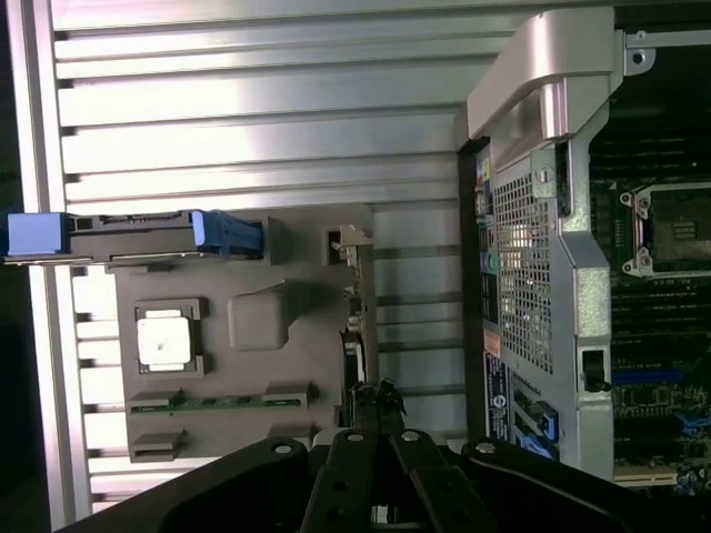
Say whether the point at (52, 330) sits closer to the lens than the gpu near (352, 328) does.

No.

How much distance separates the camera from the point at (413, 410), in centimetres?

37.4

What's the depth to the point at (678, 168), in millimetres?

344

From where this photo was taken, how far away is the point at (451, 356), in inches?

14.7

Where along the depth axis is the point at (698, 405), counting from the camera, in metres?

0.354

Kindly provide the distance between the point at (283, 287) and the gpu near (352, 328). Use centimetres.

5.6

